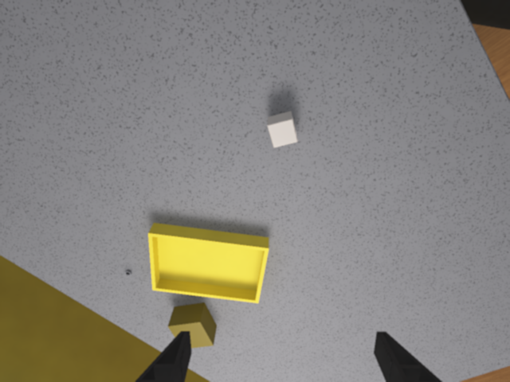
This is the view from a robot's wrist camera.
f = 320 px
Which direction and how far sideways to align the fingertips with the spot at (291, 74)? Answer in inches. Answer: right by 1.0 inches
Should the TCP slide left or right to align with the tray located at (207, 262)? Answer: left
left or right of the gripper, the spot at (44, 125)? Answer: left
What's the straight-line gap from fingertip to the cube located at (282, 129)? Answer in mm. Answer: 270 millimeters
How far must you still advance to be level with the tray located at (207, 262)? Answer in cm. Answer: 34.9 centimeters
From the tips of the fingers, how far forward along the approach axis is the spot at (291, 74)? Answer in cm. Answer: 27.9 centimeters
